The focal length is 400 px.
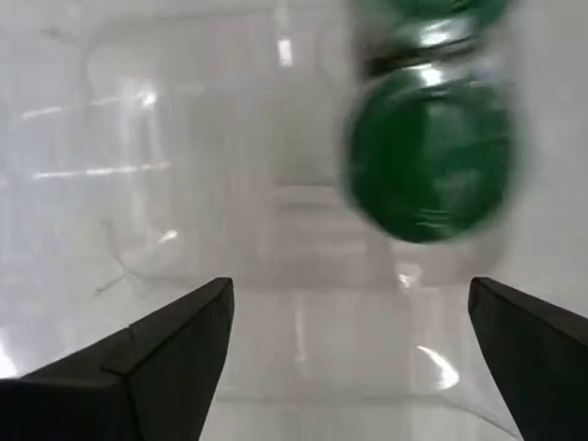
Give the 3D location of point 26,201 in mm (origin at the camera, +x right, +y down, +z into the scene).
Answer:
(-155, -11, 238)

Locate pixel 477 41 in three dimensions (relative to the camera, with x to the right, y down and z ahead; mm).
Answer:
(85, -84, 180)

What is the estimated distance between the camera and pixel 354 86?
19.4cm

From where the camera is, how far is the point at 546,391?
0.073 metres

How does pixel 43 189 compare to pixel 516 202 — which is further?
pixel 43 189

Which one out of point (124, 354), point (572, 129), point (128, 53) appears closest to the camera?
point (124, 354)

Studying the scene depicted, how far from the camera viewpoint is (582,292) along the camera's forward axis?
19.7 centimetres

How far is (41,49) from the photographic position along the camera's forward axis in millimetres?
216

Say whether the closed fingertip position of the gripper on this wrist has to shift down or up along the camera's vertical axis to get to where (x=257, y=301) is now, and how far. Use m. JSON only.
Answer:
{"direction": "down", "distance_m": 0.027}

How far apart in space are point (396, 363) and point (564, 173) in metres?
0.134

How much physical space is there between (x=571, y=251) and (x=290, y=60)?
6.77 inches

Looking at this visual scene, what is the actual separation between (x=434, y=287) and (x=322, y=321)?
6.5 centimetres

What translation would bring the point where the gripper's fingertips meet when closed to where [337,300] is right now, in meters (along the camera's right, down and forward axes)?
(0.008, 0.025, 0.112)

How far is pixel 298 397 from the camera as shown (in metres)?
0.239

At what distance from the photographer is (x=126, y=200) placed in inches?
8.96

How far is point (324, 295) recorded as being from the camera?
0.727 feet

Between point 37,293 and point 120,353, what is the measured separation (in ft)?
0.746

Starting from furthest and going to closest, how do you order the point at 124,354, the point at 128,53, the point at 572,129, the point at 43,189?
1. the point at 43,189
2. the point at 128,53
3. the point at 572,129
4. the point at 124,354

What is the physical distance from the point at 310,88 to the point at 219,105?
4.8 cm

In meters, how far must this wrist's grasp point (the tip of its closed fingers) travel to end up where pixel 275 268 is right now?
0.117

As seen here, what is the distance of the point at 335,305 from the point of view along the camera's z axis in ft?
0.727

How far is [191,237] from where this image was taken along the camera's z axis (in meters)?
0.226

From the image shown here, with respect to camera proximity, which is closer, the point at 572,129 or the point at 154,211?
the point at 572,129

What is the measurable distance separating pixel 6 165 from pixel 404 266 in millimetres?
232

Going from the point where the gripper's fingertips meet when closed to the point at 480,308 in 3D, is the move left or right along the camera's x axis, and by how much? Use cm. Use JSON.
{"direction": "right", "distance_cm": 3.1}

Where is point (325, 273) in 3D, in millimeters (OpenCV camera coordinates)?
(18, 29, 218)

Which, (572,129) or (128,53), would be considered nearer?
(572,129)
